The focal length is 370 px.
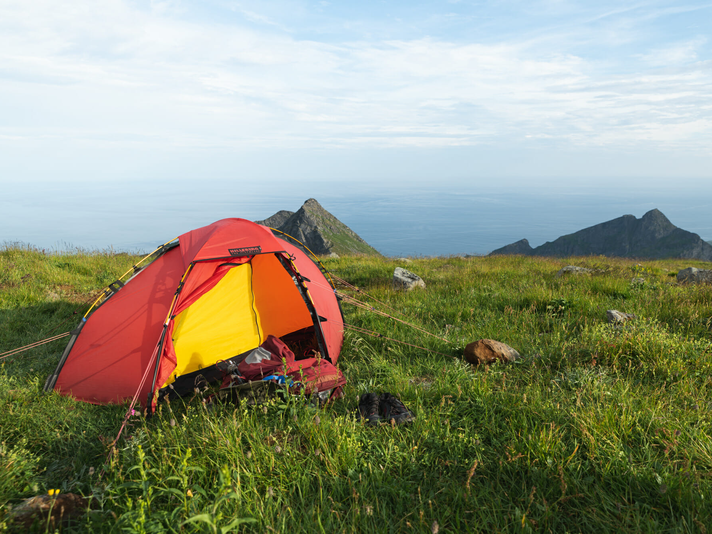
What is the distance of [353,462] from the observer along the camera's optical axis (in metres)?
3.15

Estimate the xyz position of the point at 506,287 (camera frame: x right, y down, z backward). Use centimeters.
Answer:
(371, 52, -907)

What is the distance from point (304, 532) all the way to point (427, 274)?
9904mm

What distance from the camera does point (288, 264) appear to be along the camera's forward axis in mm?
6113

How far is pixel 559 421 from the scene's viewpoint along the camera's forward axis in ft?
11.1

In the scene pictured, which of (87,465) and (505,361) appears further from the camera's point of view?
(505,361)

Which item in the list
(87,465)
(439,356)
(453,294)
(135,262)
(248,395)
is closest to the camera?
(87,465)

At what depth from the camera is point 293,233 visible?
58.5 meters

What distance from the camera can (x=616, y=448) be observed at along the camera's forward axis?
2.90 m

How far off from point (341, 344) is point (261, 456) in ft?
11.1

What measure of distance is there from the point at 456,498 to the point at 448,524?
20cm

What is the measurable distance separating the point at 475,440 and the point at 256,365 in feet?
10.1

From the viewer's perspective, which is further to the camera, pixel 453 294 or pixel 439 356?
pixel 453 294

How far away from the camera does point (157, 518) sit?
241cm

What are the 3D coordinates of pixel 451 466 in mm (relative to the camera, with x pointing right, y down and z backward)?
(831, 1730, -3208)

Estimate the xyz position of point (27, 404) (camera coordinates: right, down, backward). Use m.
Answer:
(-3.98, 1.68, -4.72)

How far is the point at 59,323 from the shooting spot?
7.64 metres

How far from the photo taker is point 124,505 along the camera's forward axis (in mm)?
2777

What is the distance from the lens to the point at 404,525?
265 centimetres

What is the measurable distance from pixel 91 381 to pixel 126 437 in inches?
60.2

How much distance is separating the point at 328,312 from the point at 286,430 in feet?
10.2

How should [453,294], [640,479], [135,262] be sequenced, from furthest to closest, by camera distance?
1. [135,262]
2. [453,294]
3. [640,479]

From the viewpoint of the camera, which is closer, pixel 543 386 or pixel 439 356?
pixel 543 386
